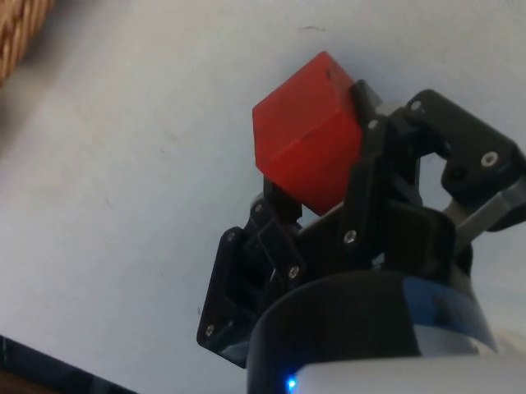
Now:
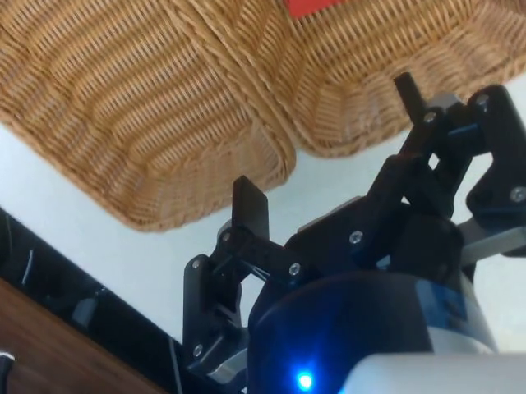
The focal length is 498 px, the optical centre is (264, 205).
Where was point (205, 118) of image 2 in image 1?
out of view
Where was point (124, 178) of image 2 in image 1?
out of view
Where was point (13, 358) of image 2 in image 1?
out of view
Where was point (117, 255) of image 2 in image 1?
out of view
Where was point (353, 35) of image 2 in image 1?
out of view
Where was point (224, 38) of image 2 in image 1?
out of view
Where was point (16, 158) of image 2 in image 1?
out of view
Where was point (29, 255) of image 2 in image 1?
out of view
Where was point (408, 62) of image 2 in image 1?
out of view
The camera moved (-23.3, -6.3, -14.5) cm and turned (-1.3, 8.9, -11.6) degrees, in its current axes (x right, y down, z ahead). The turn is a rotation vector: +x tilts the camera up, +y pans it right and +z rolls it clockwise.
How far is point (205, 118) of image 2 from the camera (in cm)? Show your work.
Match in image 1: out of view, so can't triangulate
Depth ≈ 44.7 cm
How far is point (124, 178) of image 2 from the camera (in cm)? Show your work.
Match in image 1: out of view, so can't triangulate
Depth ≈ 48.1 cm
